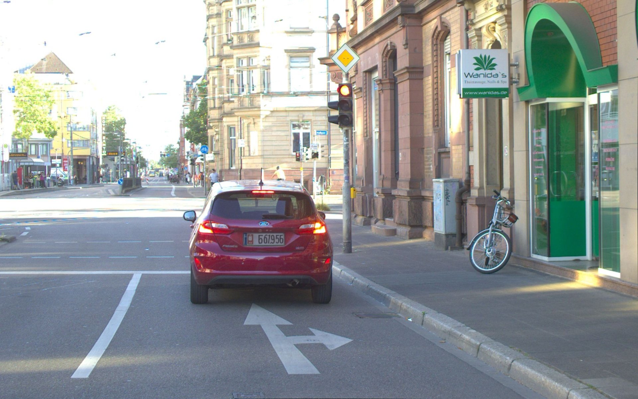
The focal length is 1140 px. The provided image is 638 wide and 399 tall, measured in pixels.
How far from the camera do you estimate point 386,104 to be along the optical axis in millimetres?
28730

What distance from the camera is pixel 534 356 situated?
29.6 ft

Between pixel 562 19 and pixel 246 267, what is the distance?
16.7 feet

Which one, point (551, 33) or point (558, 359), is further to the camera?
point (551, 33)

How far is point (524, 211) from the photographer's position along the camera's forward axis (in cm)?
1723

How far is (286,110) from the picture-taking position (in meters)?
71.6

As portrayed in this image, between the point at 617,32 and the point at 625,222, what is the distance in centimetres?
226

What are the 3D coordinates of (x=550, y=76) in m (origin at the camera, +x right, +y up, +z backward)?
(3.19, 1.62, -15.59)

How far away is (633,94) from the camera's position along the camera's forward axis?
42.1ft

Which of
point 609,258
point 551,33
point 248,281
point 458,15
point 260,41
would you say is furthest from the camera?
point 260,41

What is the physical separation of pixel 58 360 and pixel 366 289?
6.74 m

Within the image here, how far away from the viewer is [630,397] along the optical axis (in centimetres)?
744

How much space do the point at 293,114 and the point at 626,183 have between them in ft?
192

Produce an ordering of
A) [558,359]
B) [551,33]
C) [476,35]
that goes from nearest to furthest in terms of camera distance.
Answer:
[558,359], [551,33], [476,35]

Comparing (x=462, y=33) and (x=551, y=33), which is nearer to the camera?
(x=551, y=33)

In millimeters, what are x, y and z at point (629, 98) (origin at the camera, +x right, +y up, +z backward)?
(3563, 1091, -12955)

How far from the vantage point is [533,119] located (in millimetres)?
16543

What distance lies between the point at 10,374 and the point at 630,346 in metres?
5.00

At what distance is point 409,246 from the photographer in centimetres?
2203

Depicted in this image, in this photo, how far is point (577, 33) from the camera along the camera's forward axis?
1394cm

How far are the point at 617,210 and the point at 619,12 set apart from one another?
7.74ft

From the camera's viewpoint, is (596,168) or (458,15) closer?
(596,168)

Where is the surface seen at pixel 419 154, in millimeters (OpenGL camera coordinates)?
(2120, 843, -23627)
